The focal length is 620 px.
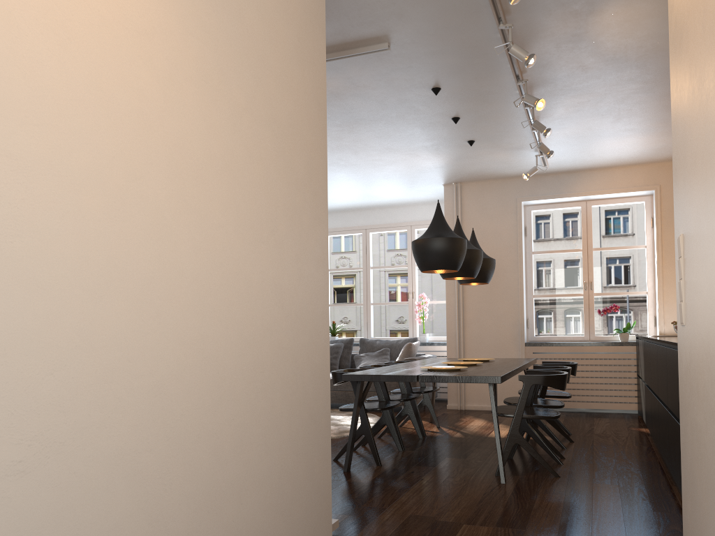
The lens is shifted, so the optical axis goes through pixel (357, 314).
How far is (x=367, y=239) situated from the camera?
906 cm

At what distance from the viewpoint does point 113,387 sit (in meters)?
1.47

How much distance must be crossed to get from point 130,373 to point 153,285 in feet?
0.78

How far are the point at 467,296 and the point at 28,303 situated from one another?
6620 millimetres

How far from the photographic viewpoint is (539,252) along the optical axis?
7.50 m

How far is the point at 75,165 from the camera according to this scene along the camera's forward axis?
1.38 metres

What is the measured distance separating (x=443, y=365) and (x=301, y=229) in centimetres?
301

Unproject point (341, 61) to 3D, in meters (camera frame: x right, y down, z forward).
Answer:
(-0.11, -1.70, 4.15)

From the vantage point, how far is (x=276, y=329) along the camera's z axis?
2230mm

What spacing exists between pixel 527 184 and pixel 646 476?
4195mm

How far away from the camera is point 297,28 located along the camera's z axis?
2.45m

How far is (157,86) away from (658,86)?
167 inches

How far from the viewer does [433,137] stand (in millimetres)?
5818

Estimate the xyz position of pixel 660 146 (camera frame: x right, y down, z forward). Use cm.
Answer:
(305, -169, 622)

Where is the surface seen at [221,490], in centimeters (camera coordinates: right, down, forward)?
(-41, 54, 188)

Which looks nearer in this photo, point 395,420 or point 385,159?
point 395,420

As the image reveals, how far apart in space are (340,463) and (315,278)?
2.37 metres

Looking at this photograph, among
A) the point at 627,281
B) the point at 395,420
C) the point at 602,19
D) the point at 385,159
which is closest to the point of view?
the point at 602,19

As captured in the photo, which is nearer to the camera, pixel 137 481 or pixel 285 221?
pixel 137 481

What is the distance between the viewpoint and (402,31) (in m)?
3.74

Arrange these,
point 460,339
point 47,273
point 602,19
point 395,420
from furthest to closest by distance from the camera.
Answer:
point 460,339
point 395,420
point 602,19
point 47,273

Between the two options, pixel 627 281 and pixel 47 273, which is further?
pixel 627 281

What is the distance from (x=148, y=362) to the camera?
1588 millimetres
